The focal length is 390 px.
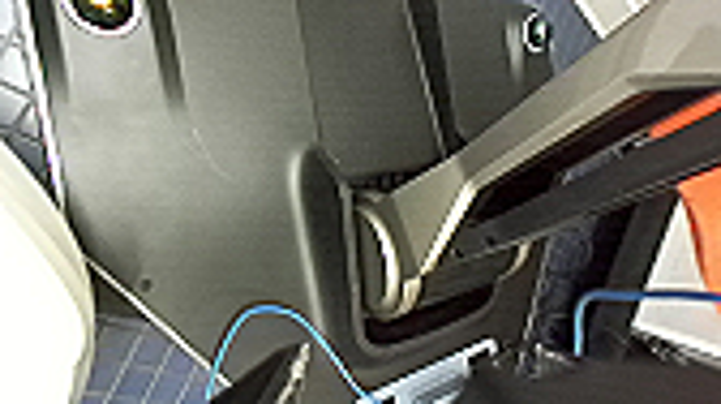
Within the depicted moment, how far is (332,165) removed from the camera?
0.377 metres

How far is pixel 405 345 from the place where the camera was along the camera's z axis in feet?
1.358

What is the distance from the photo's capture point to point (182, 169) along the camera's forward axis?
339mm

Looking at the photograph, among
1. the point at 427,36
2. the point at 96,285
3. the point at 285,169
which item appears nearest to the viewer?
the point at 96,285

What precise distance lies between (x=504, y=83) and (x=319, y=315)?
0.399 m

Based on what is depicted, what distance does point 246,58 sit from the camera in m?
0.371

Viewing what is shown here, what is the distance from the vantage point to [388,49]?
49.1cm

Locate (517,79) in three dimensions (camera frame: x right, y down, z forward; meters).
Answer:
(0.231, -0.189, 0.545)

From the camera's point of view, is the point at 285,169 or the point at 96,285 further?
the point at 285,169

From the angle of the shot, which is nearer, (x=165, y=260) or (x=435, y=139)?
(x=165, y=260)

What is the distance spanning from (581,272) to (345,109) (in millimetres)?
1034

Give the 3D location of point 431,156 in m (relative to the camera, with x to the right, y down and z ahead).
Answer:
(0.102, -0.074, 0.511)

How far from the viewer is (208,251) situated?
345mm

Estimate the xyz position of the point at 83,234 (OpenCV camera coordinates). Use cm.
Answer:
(-21.4, 1.7, 30.2)

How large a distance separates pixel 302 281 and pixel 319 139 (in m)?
0.146

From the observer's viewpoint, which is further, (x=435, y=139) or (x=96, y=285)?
(x=435, y=139)

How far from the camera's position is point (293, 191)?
38.3cm

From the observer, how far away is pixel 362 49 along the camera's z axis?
476 millimetres

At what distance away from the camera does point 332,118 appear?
0.449 meters

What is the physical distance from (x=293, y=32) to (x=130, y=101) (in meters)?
0.173

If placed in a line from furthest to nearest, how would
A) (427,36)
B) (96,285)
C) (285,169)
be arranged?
(427,36) > (285,169) > (96,285)

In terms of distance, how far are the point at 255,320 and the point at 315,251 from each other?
86 mm

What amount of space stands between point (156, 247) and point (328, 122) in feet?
0.741
